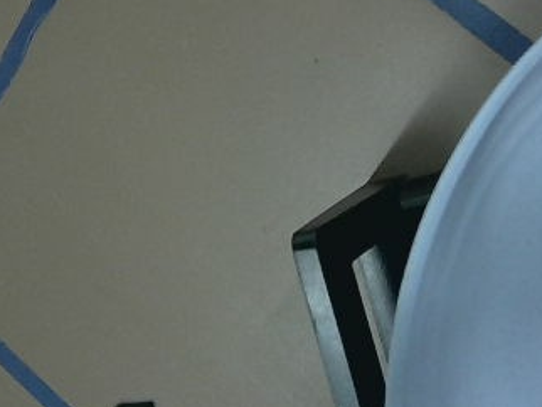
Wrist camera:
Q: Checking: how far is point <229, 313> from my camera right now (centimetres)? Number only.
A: 30.2
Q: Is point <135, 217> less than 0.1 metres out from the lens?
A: No.
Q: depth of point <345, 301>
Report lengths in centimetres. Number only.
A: 21.1
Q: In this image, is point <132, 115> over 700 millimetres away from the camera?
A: No.
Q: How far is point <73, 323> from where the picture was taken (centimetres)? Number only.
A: 33.1
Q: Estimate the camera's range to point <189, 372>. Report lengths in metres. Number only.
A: 0.315
